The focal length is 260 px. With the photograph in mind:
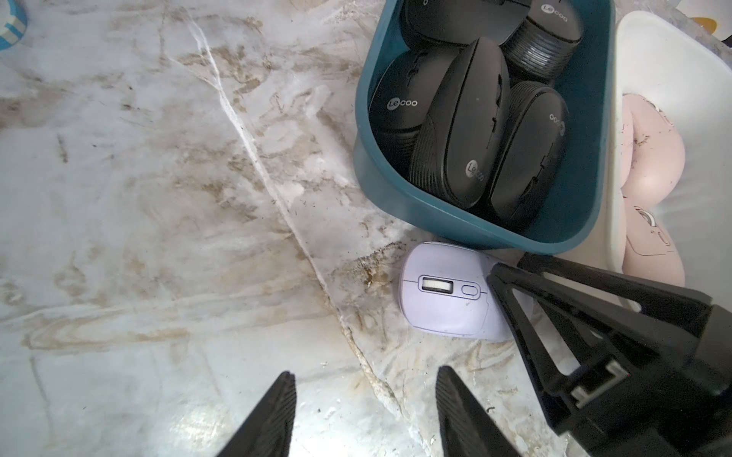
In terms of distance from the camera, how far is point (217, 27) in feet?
0.617

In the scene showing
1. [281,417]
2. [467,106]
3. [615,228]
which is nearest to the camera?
[281,417]

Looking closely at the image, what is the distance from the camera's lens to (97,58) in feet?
0.543

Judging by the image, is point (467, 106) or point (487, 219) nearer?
point (467, 106)

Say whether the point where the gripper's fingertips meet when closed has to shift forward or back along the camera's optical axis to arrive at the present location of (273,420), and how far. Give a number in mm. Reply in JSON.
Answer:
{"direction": "back", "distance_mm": 23}

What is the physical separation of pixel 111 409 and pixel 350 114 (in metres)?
0.229

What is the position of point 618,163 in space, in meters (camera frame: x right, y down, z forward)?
(0.171, -0.047, 0.171)

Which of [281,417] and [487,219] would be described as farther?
[487,219]

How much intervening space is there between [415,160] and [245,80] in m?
0.139

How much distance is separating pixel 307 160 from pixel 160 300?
0.405 ft

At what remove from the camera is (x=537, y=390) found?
0.134m

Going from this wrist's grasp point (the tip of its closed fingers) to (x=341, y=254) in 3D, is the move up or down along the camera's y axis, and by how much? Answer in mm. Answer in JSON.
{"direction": "up", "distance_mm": 39}

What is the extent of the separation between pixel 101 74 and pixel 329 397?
0.799ft

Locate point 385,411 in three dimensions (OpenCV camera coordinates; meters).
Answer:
(0.016, 0.110, 0.173)

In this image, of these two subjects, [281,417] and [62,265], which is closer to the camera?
[281,417]

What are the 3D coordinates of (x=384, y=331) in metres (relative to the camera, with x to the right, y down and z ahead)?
(0.016, 0.062, 0.181)

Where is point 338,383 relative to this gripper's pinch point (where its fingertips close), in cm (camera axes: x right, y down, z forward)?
(-1.5, 3.9, 7.4)

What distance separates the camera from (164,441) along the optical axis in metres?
0.142

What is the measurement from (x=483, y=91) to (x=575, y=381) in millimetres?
143

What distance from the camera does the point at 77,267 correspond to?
0.477ft

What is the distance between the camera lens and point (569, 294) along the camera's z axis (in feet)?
0.401

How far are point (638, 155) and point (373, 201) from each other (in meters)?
0.259

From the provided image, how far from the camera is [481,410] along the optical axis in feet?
0.238

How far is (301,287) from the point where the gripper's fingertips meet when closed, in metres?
0.090

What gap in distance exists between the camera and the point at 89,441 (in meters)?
0.135

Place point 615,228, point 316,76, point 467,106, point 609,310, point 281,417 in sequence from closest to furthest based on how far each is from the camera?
point 281,417, point 609,310, point 467,106, point 615,228, point 316,76

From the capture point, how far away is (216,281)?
0.529 ft
